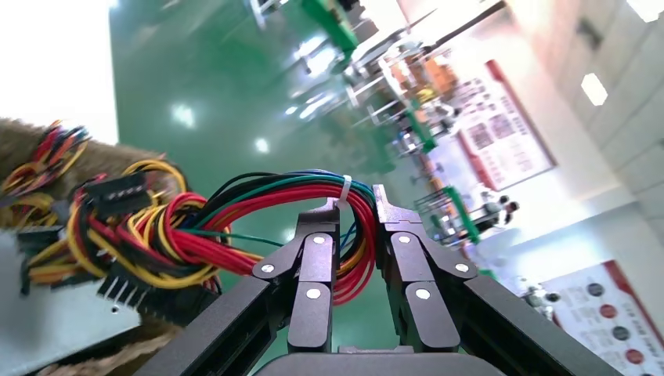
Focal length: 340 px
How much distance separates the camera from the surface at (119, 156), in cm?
33.8

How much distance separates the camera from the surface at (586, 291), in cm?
595.8

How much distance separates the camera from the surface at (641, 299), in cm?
571.0

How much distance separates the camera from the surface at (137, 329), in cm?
31.6

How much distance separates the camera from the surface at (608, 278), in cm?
586.8

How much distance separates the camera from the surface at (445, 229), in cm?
649.5

